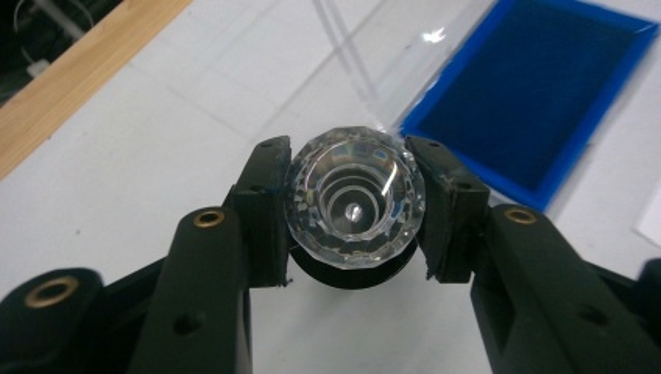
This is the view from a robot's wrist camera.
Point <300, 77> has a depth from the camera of 23.1 centimeters.
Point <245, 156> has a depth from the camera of 21.2 centimeters.
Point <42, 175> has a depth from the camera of 23.3 centimeters.
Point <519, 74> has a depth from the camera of 18.7 centimeters.
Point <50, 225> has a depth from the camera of 21.5 centimeters.
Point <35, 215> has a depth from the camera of 22.0 centimeters.
